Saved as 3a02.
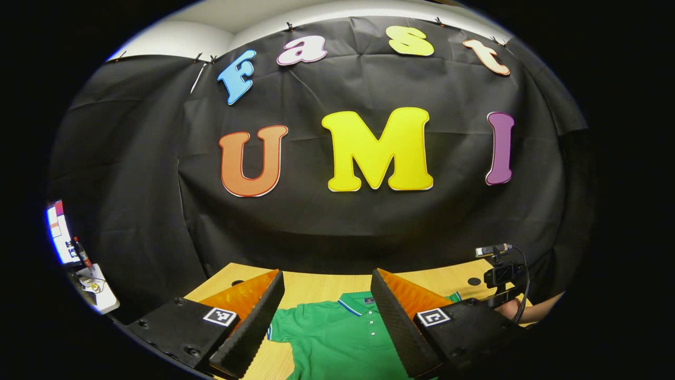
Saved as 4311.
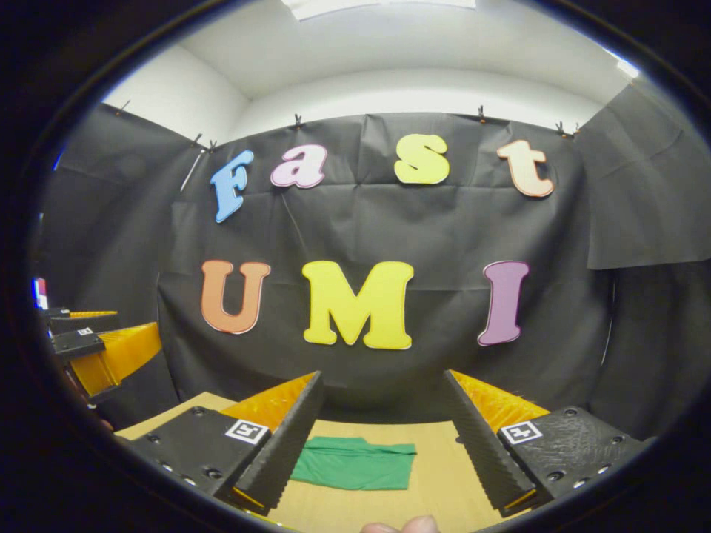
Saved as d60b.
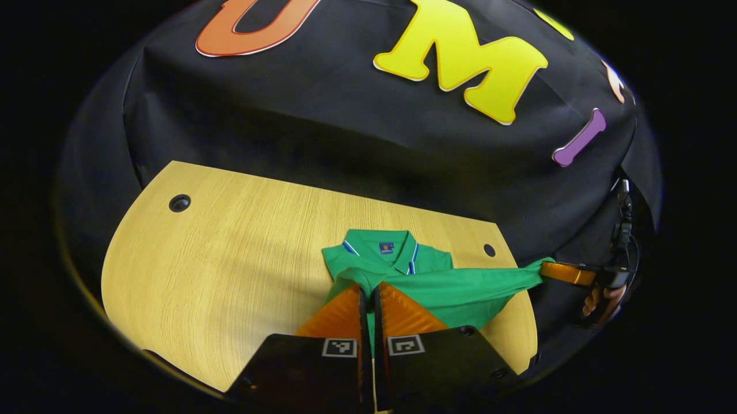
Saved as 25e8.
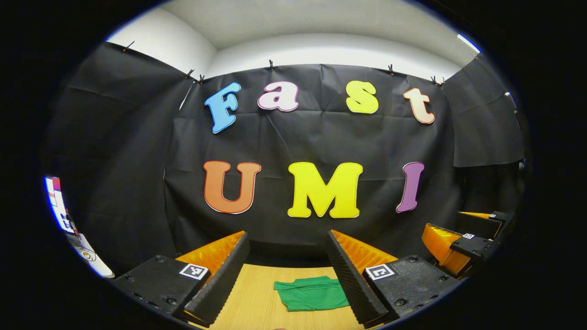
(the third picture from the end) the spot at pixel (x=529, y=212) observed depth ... 64 cm.
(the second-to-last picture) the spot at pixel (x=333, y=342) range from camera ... 6 cm.
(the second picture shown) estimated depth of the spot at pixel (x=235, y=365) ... 75 cm.
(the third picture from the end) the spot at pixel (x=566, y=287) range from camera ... 55 cm.
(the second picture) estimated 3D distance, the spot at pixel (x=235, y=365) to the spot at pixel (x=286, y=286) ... 41 cm.
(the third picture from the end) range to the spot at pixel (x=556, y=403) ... 44 cm.
